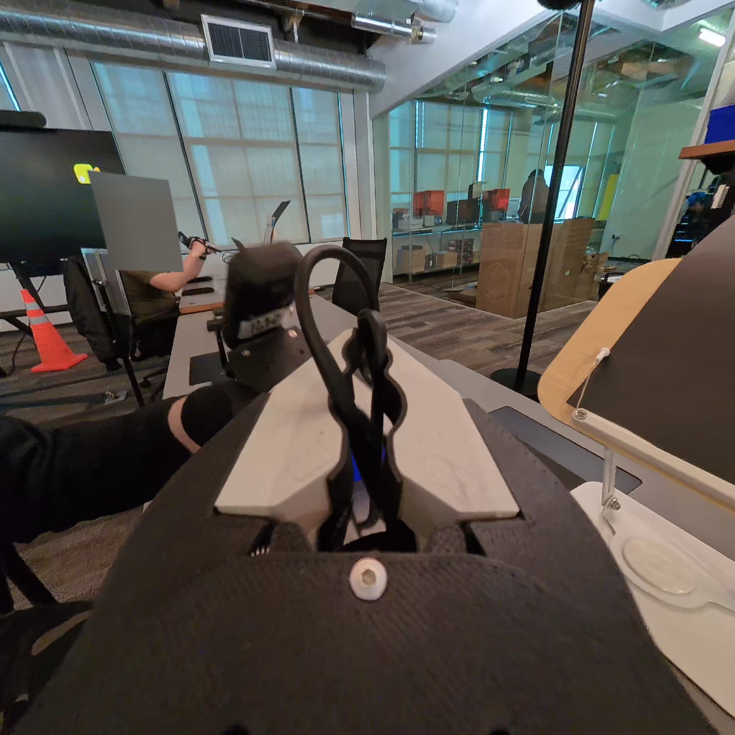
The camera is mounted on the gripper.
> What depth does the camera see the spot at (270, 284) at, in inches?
6.9 inches
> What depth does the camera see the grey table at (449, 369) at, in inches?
33.8 inches
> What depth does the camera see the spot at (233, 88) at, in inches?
157.2 inches
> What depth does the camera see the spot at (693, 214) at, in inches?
114.9 inches
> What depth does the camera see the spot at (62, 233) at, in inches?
105.9 inches
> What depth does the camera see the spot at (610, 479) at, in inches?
15.5 inches
